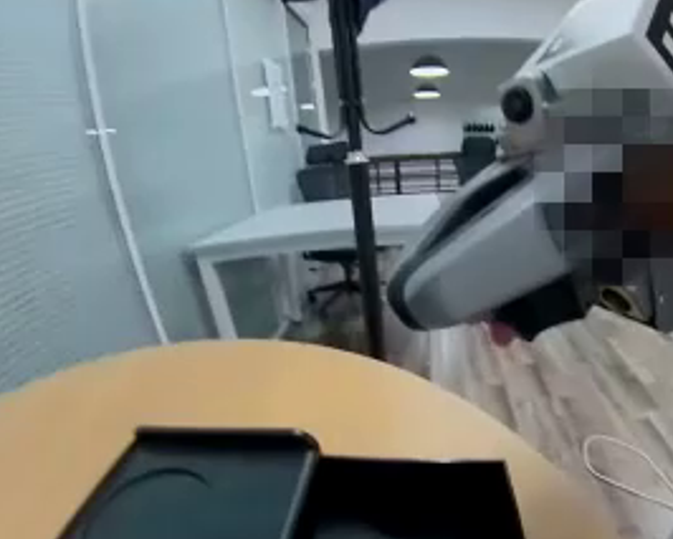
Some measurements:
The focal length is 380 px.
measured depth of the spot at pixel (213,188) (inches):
73.1
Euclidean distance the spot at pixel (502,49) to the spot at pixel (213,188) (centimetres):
364.0
